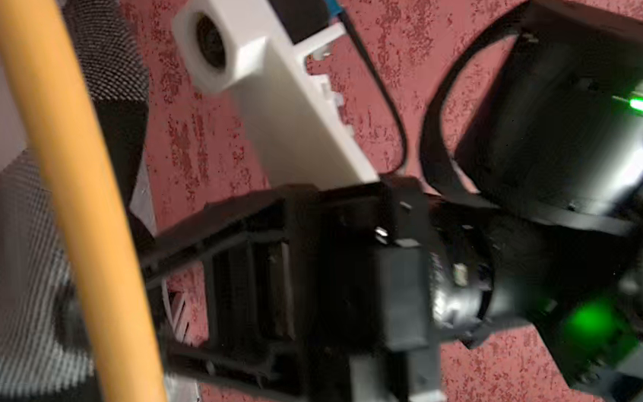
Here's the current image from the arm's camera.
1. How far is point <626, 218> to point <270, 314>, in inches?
5.0 inches.
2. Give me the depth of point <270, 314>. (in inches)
6.6 inches.
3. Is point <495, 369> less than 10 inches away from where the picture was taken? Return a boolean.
False
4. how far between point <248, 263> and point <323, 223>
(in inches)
1.1 inches.
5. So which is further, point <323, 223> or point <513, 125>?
Point <513, 125>.
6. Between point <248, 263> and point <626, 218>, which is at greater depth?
Point <626, 218>.
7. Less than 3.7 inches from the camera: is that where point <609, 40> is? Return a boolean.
False
